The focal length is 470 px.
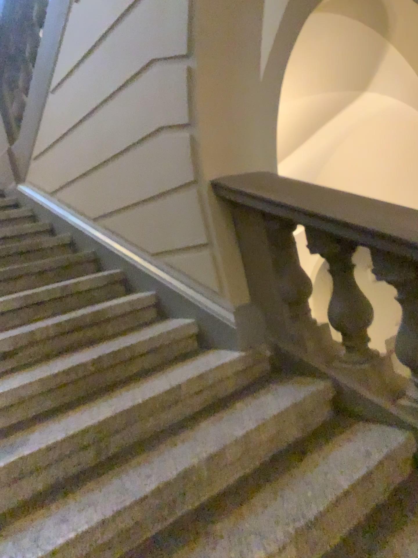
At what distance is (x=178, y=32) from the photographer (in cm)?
206

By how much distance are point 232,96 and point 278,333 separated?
1130mm

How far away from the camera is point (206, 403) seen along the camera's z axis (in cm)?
196

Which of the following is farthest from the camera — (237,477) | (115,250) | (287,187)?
(115,250)

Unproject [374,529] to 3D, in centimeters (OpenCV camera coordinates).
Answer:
(52, 80, 145)

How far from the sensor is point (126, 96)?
2496 mm

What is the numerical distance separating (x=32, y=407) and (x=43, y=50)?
8.13 feet

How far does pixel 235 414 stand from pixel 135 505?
564 millimetres

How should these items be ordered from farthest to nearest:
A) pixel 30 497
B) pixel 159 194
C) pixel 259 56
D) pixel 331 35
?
pixel 331 35 → pixel 159 194 → pixel 259 56 → pixel 30 497

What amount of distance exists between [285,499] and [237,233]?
1182mm

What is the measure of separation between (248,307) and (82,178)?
5.24 ft

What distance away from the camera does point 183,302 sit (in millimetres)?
2436

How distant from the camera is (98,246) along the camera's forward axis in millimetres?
3025

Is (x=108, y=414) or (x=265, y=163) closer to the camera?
(x=108, y=414)

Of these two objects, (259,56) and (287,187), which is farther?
(259,56)

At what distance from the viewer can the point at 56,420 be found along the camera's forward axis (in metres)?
1.76

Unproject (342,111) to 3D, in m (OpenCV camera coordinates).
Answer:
(1.35, -1.63, 4.71)

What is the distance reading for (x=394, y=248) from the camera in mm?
1559

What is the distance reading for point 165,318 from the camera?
101 inches

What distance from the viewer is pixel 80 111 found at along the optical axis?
2.95m

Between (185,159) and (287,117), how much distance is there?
275 centimetres

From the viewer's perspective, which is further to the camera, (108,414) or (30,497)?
(108,414)

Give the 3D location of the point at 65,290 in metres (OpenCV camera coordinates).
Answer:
(-0.82, 0.10, 2.67)
